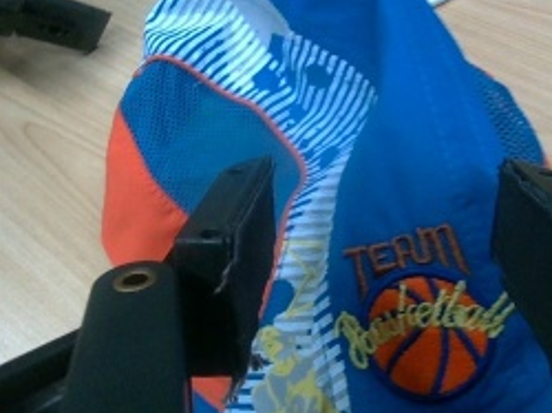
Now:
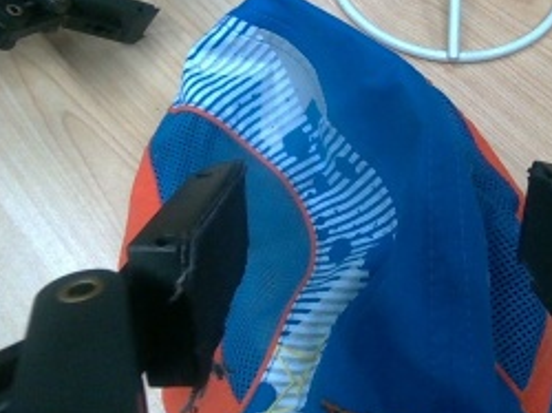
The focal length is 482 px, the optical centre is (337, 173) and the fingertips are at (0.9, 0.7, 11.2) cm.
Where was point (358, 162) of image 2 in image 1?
[328, 60]
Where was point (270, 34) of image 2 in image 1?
out of view
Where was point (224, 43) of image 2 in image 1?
[180, 0]
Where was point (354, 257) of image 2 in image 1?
[341, 155]
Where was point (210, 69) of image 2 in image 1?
[171, 26]
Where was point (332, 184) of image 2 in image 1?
[308, 107]
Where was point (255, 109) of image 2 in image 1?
[220, 54]
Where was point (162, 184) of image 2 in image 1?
[138, 135]
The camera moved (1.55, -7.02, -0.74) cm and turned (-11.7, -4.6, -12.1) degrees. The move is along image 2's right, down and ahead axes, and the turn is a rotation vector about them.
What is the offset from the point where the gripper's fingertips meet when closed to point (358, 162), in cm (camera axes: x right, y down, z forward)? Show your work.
Match in image 1: (328, 60)
Lens distortion: small
Corrected for the turn = (328, 60) rotated by (11.7, 4.6, 12.1) degrees = (404, -46)
Shift in y = -46 − 162 = -208 px
Pixels from centre = -46 − 173 = -219 px
Depth = (focal length × move down − pixels from centre × move ahead) ÷ shift = (482 × (-7.02) − (-219) × (-0.74)) ÷ (-208) = (-3383.64 − 162.06) ÷ (-208) = -3545.7 ÷ (-208) = 17.0 cm
Right of the camera = (x − centre x) × depth ÷ focal length = (358 − 337) × 17.0 ÷ 482 = 0.7 cm
Down from the camera = (y − centre y) × depth ÷ focal length = (162 − 173) × 17.0 ÷ 482 = -0.4 cm
From the fingertips = (right, down, depth) − fingertips = (0.7, -0.4, 17.0) − (0.9, 0.7, 11.2) = (-0.2, -1.1, 5.8) cm
Between the fingers? no
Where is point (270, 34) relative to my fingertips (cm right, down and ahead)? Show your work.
Match in image 1: out of view, so can't triangulate
Depth by eye ≈ 18.8 cm
Right of the camera = (x − centre x) × depth ÷ focal length = (270 − 337) × 18.8 ÷ 482 = -2.6 cm
Down from the camera = (y − centre y) × depth ÷ focal length = (34 − 173) × 18.8 ÷ 482 = -5.4 cm
From the fingertips = (right, down, depth) − fingertips = (-2.6, -5.4, 18.8) − (0.9, 0.7, 11.2) = (-3.5, -6.1, 7.6) cm
Between the fingers? no
